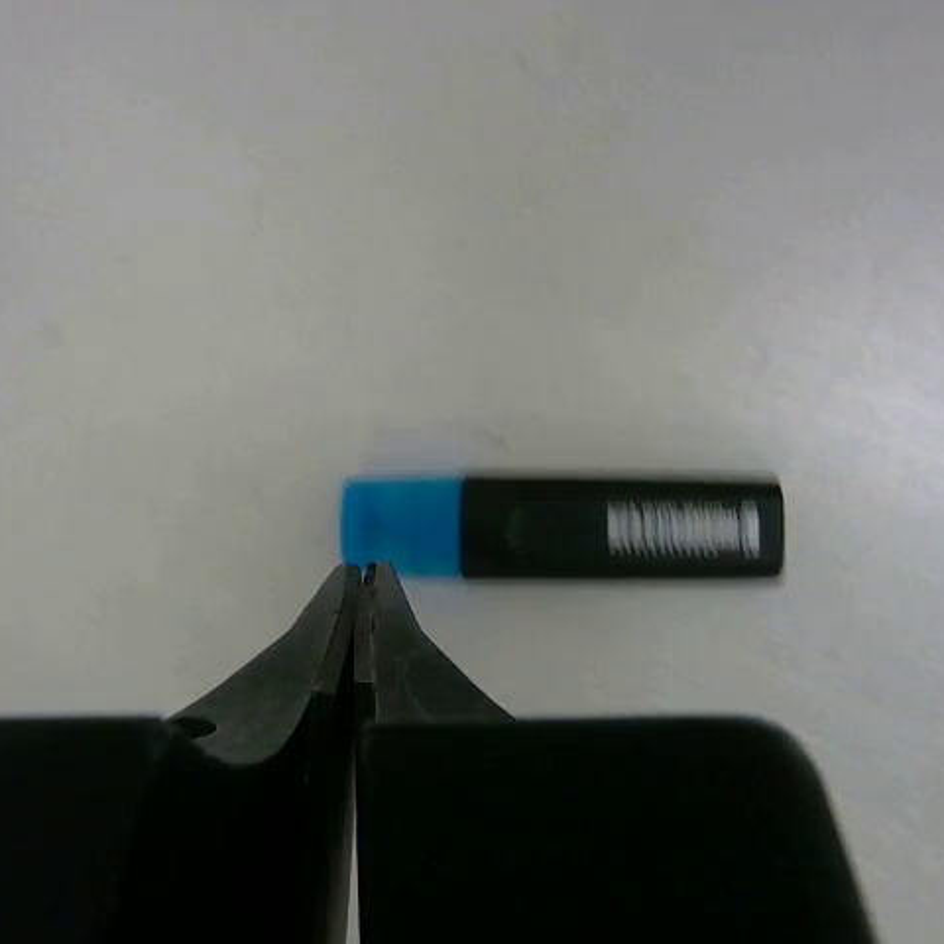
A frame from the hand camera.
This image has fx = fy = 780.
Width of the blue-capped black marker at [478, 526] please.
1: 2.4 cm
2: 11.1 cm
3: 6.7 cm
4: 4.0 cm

1: 2.4 cm

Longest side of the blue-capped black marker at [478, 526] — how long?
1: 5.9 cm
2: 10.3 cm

2: 10.3 cm

